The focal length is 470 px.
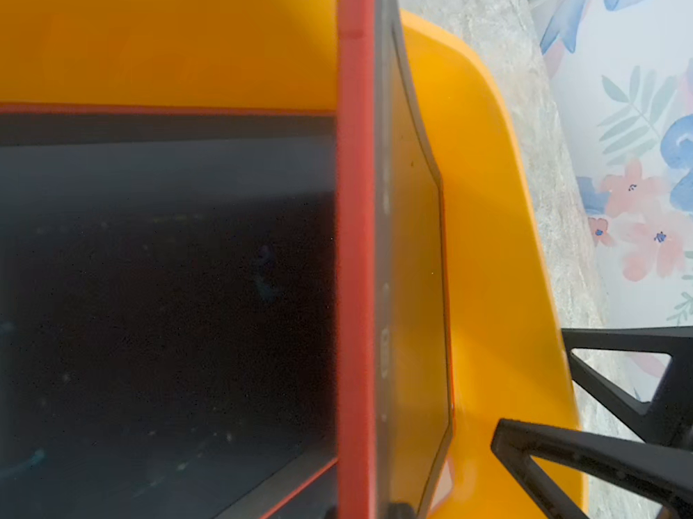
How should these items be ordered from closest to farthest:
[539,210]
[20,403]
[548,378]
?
[20,403], [548,378], [539,210]

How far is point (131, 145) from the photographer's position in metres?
0.166

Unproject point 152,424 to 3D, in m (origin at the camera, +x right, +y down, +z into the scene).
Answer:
(-0.064, 0.051, 0.158)

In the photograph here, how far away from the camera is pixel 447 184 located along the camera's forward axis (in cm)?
26.4

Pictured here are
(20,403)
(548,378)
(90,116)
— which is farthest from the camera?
(548,378)

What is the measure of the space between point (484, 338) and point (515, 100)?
0.284 m

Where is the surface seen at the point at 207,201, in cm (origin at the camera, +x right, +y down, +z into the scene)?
(-5.4, -2.1, 18.4)

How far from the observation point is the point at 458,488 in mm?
270

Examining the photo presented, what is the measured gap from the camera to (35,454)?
0.445 feet

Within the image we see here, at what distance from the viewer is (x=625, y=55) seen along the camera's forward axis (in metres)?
0.551

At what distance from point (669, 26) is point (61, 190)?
0.631m

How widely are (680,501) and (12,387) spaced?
7.95 inches

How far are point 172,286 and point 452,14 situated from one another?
336 millimetres

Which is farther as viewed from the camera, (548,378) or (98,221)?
(548,378)

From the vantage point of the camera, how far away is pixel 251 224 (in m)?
0.197

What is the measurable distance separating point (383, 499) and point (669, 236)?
25.07 inches

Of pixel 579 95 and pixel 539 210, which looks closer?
pixel 539 210

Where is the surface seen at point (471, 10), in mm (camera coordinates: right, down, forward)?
(113, -211, 418)

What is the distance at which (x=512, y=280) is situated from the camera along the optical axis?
0.252m

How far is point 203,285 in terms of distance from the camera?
0.581 feet

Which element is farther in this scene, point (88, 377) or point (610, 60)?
point (610, 60)

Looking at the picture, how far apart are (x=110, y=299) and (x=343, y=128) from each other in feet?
0.401

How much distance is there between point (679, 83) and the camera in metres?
0.524
